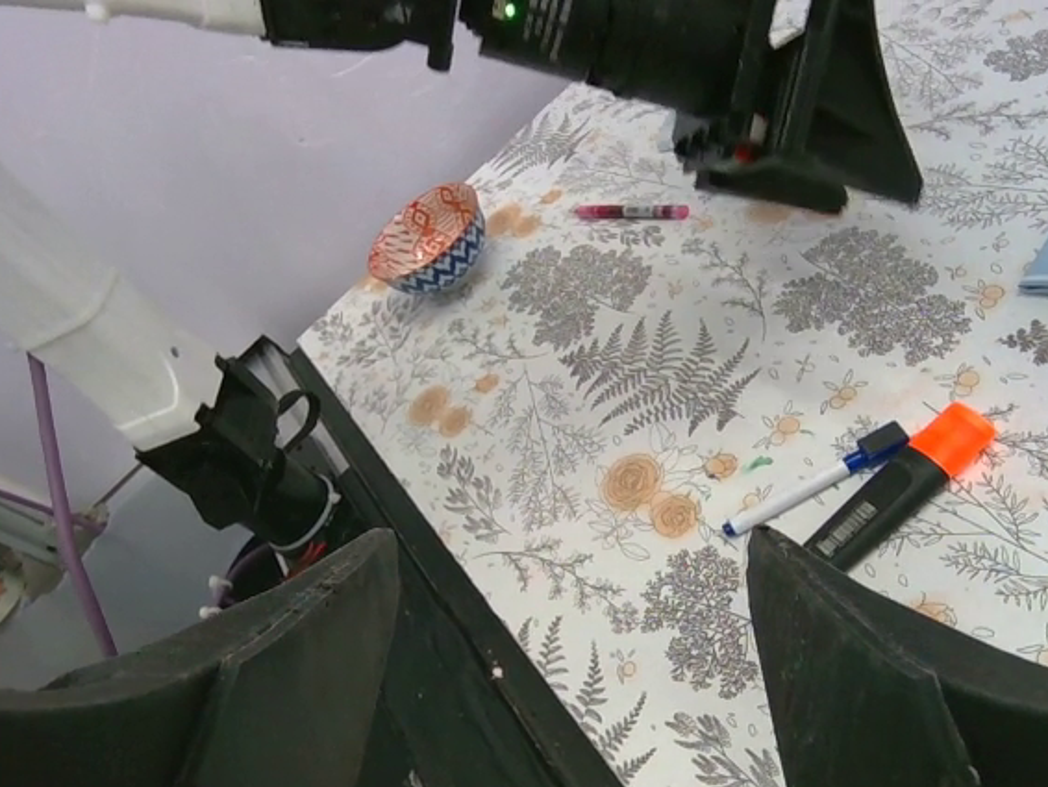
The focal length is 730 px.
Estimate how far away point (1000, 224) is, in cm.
41.9
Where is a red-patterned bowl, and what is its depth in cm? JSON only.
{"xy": [428, 263], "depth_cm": 60.0}
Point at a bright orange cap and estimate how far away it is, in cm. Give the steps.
Position in the image: (960, 430)
Edge pixels: (932, 460), (978, 414)
Size in pixels = √((978 - 932)² + (460 - 414)²) = 65 px
Actual size ≈ 3.2 cm
Distance = focal length × actual size / size in pixels = 730 × 3.2 / 65 = 35.9 cm
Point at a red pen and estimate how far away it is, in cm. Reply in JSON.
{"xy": [598, 212], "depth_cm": 61.6}
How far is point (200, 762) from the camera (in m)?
0.07
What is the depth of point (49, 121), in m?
0.60
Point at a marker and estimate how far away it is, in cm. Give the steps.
Position in the image: (878, 445)
Edge pixels: (729, 536), (902, 432)
Size in pixels = √((902 - 729)² + (536 - 432)²) = 202 px
Actual size ≈ 10.1 cm
Distance = focal length × actual size / size in pixels = 730 × 10.1 / 202 = 36.5 cm
